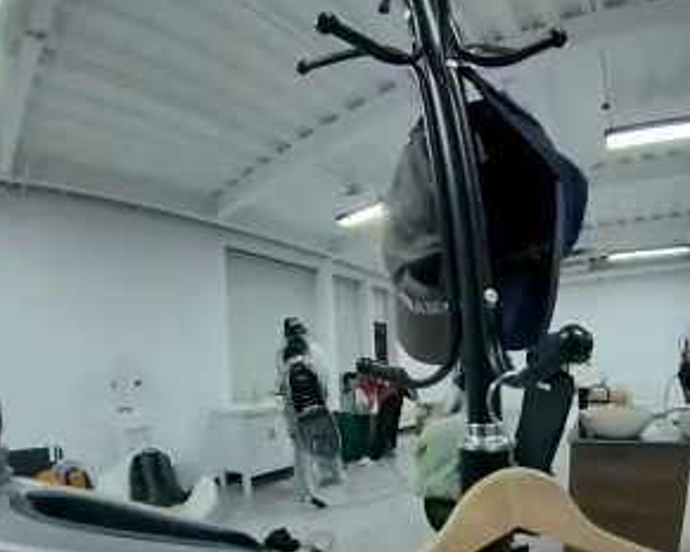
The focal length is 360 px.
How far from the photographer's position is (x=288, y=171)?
118.56 inches

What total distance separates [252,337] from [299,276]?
3.684 feet

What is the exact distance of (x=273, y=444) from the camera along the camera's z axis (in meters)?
3.143

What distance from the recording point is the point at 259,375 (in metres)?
3.749

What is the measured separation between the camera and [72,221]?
274.6 cm

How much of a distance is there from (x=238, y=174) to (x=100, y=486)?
282.8cm

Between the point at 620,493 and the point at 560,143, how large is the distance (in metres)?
2.977

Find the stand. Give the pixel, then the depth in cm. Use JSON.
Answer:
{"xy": [456, 212], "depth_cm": 34.2}

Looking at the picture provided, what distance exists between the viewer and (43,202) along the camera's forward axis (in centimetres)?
260.7

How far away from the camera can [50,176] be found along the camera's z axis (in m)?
2.533

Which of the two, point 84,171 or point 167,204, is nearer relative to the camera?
point 84,171

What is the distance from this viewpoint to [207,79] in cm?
227.0

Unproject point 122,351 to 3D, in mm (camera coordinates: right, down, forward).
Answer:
(-1902, 550, 2718)

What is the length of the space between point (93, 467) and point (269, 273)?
276.4 cm

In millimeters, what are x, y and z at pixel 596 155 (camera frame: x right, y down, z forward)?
(2335, -1274, 3143)

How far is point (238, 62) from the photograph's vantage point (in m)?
2.197

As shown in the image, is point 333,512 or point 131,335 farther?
point 131,335

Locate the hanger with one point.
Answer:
(556,527)

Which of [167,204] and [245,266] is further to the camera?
[245,266]
